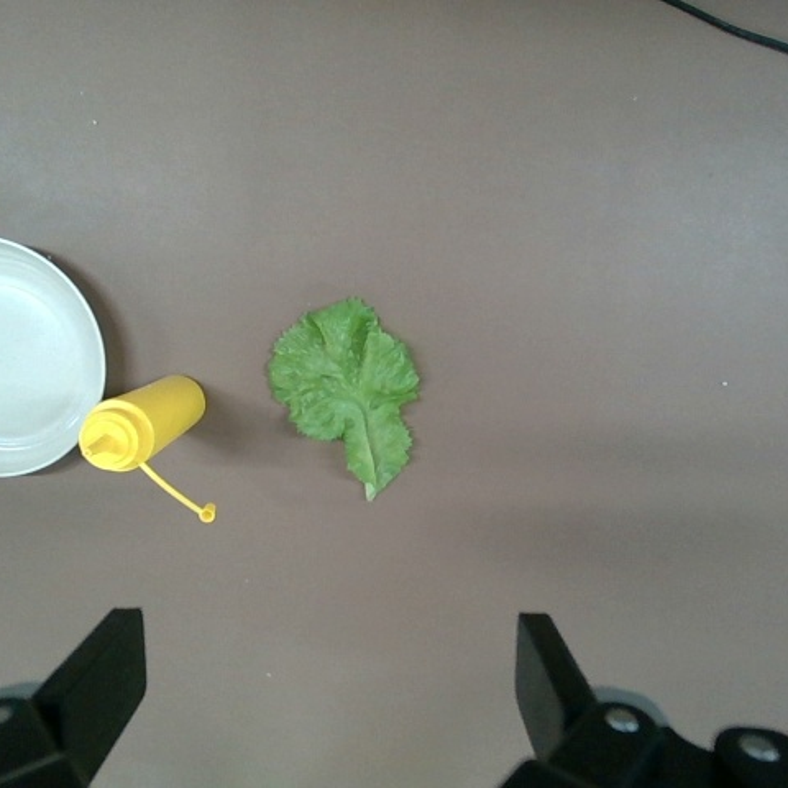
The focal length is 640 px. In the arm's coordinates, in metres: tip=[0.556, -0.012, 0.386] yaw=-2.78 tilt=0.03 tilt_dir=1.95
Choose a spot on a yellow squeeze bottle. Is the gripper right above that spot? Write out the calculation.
Yellow squeeze bottle: pixel (138, 422)
Going straight down, the gripper lands at: (360, 404)
Offset right in the picture ≈ -0.139 m
Offset up in the picture ≈ 0.010 m (as if seen from straight overhead; perspective puts the point's pixel below the landing spot)
Picture right, in the arm's axes = (cos(yaw), sin(yaw)) = (cos(-2.78), sin(-2.78)) = (-0.935, -0.354)
Picture up, in the arm's axes = (-sin(yaw), cos(yaw)) = (0.354, -0.935)
Move = offset right × picture right + offset up × picture up = -0.139 × (-0.935, -0.354) + 0.010 × (0.354, -0.935) = (0.134, 0.040) m
New position = tip + move = (0.556, -0.012) + (0.134, 0.040) = (0.690, 0.028) m
Length of the move = √(0.134² + 0.040²) = 0.140 m
Lined up (within 0.02 m)? 0.140 ≥ 0.02, so no
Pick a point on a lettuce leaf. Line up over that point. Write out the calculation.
Lettuce leaf: pixel (343, 376)
Going straight down, the gripper lands at: (360, 404)
Offset right in the picture ≈ -0.014 m
Offset up in the picture ≈ 0.023 m
Picture right, in the arm's axes = (cos(yaw), sin(yaw)) = (cos(-2.78), sin(-2.78)) = (-0.935, -0.354)
Picture up, in the arm's axes = (-sin(yaw), cos(yaw)) = (0.354, -0.935)
Move = offset right × picture right + offset up × picture up = -0.014 × (-0.935, -0.354) + 0.023 × (0.354, -0.935) = (0.021, -0.017) m
New position = tip + move = (0.556, -0.012) + (0.021, -0.017) = (0.577, -0.029) m
Length of the move = √(0.021² + (-0.017)²) = 0.027 m
Already lined up (within 0.02 m)? 0.027 ≥ 0.02, so no
